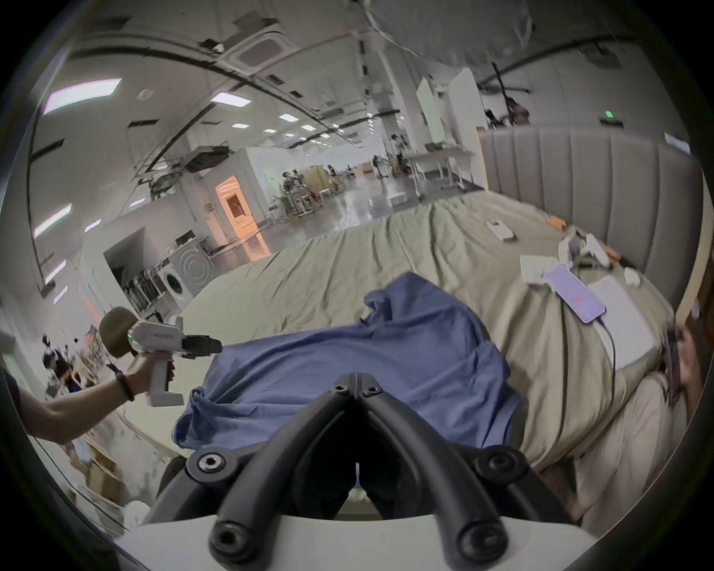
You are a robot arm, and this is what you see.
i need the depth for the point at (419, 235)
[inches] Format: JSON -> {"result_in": 28.9}
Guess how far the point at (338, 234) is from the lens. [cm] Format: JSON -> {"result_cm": 106.1}
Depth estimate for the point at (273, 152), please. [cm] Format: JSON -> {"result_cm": 663.6}
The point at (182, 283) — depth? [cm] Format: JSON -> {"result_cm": 213.5}
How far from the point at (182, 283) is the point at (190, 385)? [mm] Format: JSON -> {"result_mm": 2509}
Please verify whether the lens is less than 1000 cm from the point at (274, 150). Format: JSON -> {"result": true}
